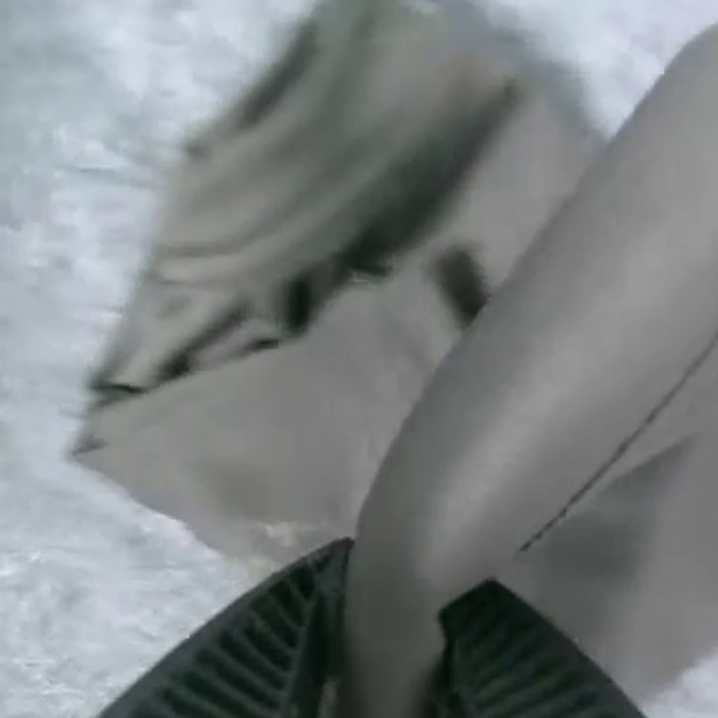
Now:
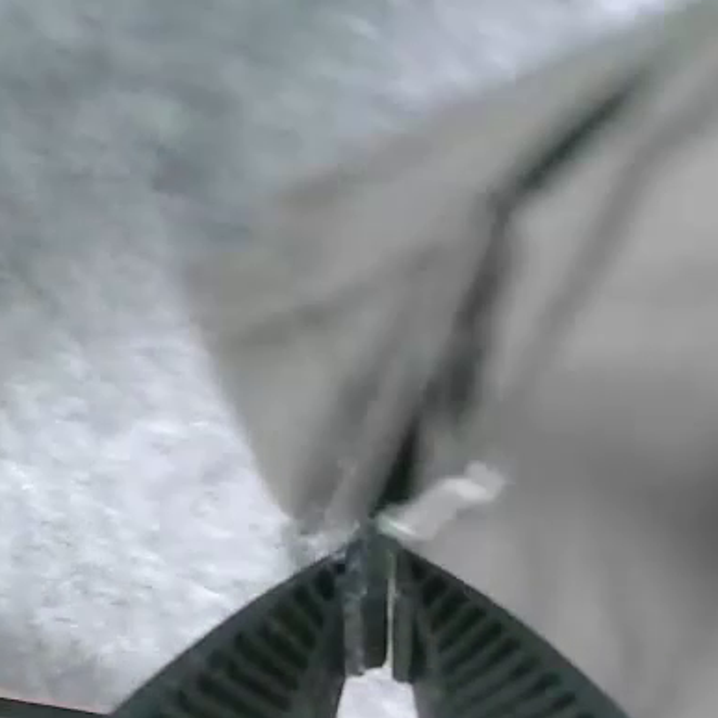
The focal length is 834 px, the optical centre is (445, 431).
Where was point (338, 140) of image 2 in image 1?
out of view
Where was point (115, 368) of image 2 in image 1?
out of view
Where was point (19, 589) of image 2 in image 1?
out of view
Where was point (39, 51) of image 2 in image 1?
out of view
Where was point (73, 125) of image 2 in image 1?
out of view
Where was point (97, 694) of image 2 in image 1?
out of view
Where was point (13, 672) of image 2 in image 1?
out of view
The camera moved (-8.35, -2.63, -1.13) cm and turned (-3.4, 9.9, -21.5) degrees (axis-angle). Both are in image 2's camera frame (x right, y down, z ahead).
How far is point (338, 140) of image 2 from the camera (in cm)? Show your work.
In image 1: out of view, so can't triangulate
Depth by eye ≈ 17.5 cm
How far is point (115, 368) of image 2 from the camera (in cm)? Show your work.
In image 1: out of view, so can't triangulate
Depth by eye ≈ 20.2 cm
